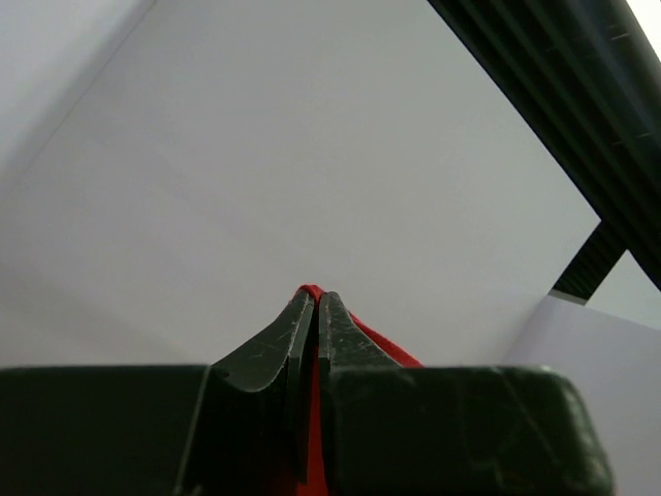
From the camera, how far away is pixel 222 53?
74.7cm

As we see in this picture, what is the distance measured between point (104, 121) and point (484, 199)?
0.851m

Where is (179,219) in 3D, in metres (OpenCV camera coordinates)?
(-0.299, -0.066, 0.781)

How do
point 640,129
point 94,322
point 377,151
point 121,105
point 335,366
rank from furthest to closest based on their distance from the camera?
point 640,129, point 377,151, point 94,322, point 121,105, point 335,366

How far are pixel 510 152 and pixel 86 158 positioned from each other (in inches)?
37.01

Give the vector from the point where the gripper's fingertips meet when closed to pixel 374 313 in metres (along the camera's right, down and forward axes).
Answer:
(0.104, 0.128, 0.826)

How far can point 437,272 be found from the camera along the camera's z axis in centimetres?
101.4

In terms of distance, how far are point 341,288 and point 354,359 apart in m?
0.851

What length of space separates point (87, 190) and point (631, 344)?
1.256 meters

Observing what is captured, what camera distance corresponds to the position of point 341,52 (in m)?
0.820

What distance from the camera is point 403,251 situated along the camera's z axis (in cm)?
96.7

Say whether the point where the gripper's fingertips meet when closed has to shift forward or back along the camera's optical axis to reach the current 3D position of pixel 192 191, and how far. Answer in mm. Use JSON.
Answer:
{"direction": "forward", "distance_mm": 630}

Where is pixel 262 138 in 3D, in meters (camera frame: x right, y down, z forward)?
(-0.141, -0.228, 0.804)

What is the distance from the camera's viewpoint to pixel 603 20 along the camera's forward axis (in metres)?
0.964

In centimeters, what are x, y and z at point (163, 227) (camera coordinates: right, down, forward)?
(-32.7, -5.0, 77.5)

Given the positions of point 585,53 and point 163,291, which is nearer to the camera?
point 163,291

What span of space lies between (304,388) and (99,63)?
2.490 feet

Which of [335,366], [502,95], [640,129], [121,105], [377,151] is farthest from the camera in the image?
[640,129]

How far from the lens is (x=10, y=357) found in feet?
2.401

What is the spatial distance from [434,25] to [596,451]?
100.9cm

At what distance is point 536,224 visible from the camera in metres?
1.092

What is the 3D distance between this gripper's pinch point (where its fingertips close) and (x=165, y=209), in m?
0.702

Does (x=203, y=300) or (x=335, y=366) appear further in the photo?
(x=203, y=300)

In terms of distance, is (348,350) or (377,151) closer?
(348,350)

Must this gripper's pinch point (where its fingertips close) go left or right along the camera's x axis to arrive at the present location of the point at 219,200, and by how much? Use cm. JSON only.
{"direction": "left", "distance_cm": 22.0}

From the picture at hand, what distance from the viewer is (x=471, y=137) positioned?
96.7 cm

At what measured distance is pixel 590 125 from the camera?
1.082 metres
